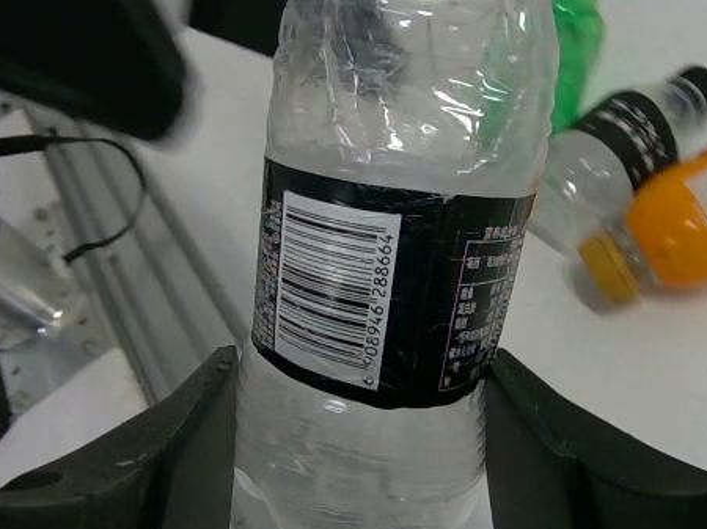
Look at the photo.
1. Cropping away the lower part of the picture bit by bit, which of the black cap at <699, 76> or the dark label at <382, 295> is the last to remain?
The black cap.
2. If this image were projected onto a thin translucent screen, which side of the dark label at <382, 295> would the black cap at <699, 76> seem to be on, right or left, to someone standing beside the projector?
Right.
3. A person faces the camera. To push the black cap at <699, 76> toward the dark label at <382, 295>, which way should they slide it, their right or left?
Right.
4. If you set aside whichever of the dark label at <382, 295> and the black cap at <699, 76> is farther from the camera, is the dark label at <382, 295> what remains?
Yes.
